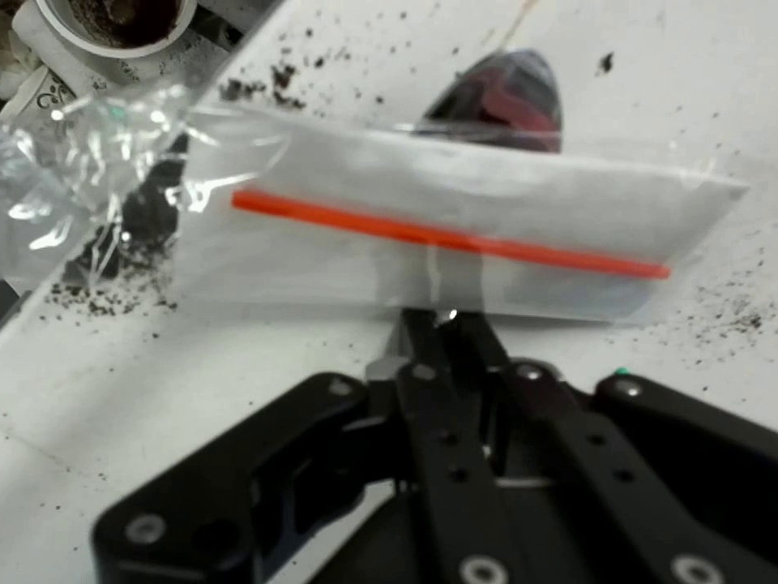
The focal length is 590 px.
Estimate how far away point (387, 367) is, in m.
0.15
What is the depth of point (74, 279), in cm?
15.0
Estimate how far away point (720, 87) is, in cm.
15.2
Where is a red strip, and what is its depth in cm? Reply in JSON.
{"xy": [257, 201], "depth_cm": 13.3}
